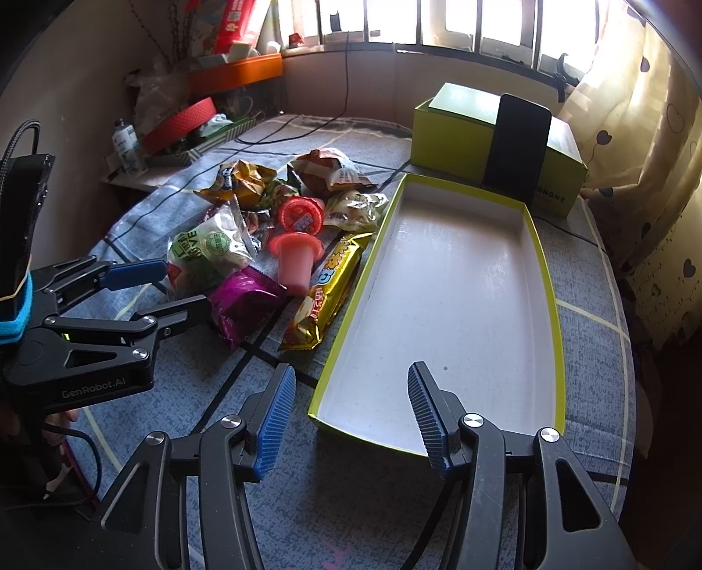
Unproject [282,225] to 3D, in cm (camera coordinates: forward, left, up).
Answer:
(26.7, 7.1, 7.5)

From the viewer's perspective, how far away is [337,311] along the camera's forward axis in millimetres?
212

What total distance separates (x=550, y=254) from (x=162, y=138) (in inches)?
30.14

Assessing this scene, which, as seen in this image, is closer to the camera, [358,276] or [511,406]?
[511,406]

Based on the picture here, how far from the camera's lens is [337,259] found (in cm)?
21.7

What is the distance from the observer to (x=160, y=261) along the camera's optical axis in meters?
0.173

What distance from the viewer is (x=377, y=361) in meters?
0.185

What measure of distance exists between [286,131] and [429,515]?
0.676 metres

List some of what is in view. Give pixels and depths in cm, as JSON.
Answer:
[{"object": "shallow yellow-green tray", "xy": [545, 281], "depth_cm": 19.2}]

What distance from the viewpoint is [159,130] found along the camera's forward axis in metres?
0.412

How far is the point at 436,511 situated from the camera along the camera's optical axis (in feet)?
0.388

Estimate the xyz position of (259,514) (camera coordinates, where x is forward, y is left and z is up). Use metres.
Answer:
(0.119, 0.056, -0.133)

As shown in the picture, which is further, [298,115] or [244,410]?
[298,115]

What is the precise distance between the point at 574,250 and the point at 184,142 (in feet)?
2.616

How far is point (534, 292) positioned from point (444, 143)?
0.852 feet

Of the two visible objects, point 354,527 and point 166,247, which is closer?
point 354,527

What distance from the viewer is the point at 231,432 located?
6.9 centimetres

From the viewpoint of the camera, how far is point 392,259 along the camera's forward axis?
245 millimetres
